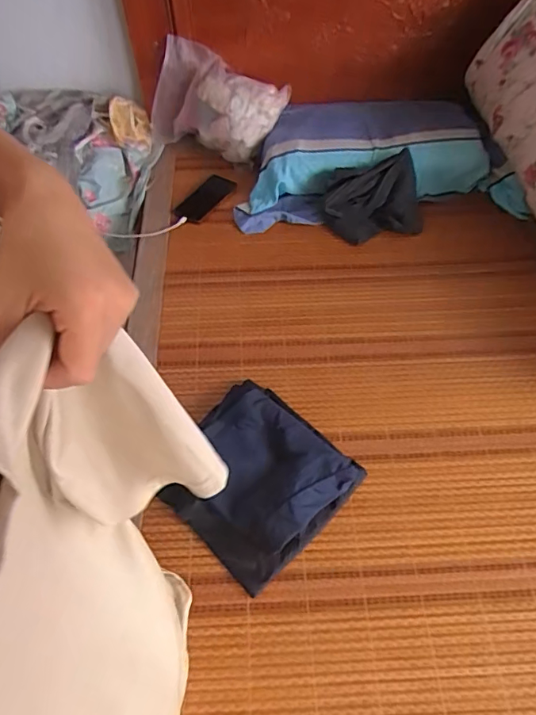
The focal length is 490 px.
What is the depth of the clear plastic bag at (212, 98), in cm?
121.4
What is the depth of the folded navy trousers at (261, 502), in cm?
77.6
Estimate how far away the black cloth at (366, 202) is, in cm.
111.3
